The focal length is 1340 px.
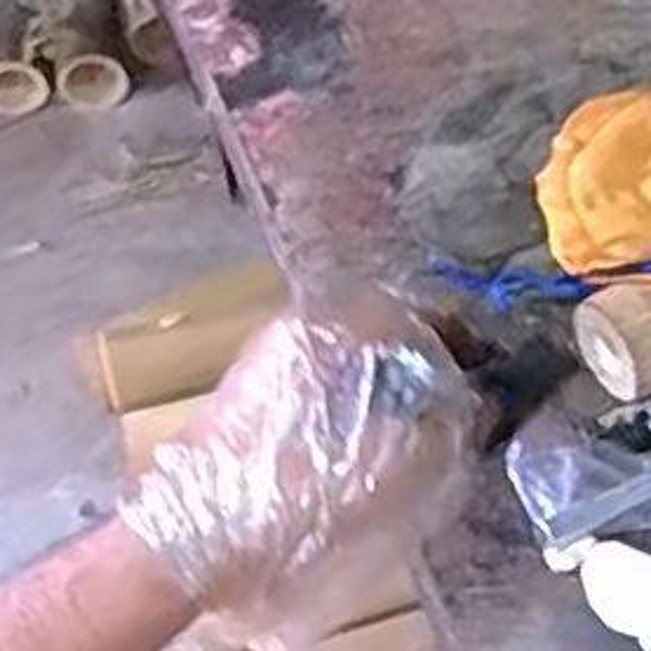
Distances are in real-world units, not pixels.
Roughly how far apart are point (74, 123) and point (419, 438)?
1.156 metres

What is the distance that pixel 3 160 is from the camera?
1511mm

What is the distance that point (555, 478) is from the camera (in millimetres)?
549

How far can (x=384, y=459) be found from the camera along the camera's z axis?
0.424 meters

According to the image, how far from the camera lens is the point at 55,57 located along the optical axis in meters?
1.507

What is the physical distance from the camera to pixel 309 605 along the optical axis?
1.442 feet

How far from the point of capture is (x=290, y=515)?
0.419 meters

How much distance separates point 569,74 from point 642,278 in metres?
0.184

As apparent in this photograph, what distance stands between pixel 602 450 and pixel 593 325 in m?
0.058

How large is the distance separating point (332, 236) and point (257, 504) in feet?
0.902

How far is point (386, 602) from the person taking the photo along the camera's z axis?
1007mm

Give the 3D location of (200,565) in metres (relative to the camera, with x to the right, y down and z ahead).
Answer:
(-0.038, 0.074, 0.415)

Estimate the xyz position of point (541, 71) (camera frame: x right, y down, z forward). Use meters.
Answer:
(0.115, -0.133, 0.718)

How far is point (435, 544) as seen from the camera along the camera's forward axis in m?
0.554

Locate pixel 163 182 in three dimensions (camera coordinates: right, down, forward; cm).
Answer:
(-16.3, -14.4, 143.0)

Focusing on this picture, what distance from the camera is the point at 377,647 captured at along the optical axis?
1.019 m
